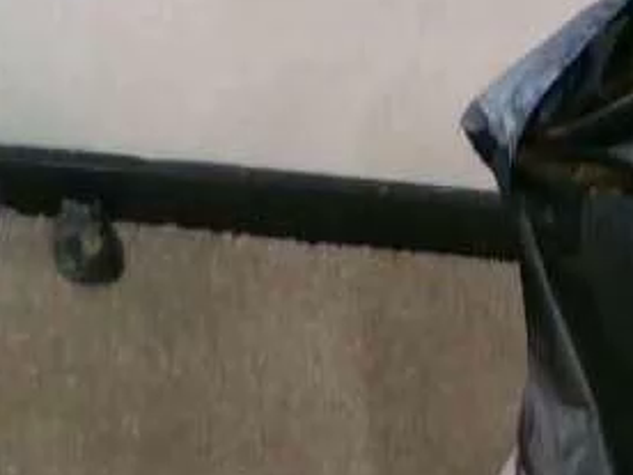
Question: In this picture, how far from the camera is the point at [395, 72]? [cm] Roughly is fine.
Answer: Close to 49 centimeters.

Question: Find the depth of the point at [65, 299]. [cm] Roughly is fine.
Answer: It's 50 centimeters away.

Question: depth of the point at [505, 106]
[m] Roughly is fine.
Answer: The point at [505, 106] sits about 0.31 meters away.

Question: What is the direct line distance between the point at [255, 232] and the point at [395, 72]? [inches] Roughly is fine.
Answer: Around 6 inches, point to point.

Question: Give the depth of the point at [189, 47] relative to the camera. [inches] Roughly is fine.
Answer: I'd say 18 inches.

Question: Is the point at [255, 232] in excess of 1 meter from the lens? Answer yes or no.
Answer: No

